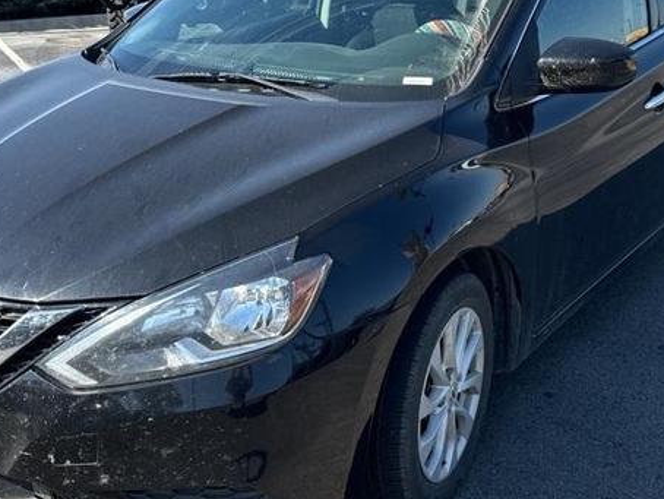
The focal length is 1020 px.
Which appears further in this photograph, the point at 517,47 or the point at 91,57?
the point at 91,57

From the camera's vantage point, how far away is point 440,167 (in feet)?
9.13

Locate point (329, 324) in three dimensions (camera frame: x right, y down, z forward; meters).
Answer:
(0.00, 0.17, 2.38)

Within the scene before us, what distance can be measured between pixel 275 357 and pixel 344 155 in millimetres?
649

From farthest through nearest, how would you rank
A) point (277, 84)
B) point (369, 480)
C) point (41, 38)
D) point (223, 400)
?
point (41, 38) → point (277, 84) → point (369, 480) → point (223, 400)

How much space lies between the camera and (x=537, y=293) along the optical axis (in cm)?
327

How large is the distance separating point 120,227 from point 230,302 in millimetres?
364

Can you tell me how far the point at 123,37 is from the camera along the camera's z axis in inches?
158

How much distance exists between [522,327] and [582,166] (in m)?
0.60

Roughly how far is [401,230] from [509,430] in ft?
3.78

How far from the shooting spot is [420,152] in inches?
109

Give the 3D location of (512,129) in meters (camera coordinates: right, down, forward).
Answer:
(0.55, -0.36, 3.08)

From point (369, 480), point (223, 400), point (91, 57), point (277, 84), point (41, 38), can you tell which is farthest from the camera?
point (41, 38)

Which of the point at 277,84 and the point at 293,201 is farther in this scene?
the point at 277,84

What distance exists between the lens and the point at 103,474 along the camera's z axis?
2.33 m

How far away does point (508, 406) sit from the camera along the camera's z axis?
359 centimetres

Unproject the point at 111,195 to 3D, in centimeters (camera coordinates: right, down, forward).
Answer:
(-56, -14, 263)

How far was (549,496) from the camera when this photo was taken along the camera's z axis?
3.05 m

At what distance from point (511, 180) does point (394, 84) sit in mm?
478

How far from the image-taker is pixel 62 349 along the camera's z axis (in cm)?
231

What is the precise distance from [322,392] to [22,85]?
6.01 ft

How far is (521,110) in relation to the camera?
313 centimetres

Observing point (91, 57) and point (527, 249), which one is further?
point (91, 57)
